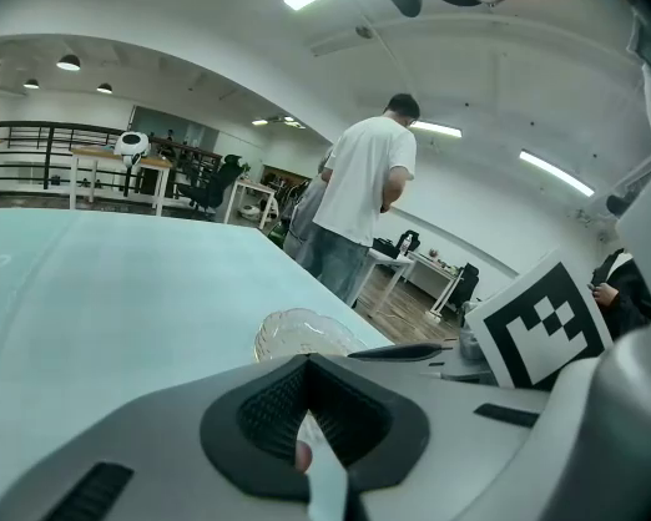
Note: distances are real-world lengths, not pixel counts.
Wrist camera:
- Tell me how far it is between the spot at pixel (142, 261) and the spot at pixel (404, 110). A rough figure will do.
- roughly 1203 millimetres
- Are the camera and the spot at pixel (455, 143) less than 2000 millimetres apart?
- no
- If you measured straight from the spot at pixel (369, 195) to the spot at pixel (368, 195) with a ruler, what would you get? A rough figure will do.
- 6 millimetres or so.
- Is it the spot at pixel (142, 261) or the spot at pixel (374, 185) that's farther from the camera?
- Looks like the spot at pixel (374, 185).
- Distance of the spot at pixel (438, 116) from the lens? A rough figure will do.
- Somewhere near 2695 millimetres.
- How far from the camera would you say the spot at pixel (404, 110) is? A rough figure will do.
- Somewhere near 805 millimetres.
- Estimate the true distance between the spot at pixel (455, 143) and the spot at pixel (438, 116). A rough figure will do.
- Just about 722 millimetres.
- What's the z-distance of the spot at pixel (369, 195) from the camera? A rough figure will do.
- It's roughly 833 millimetres from the lens.
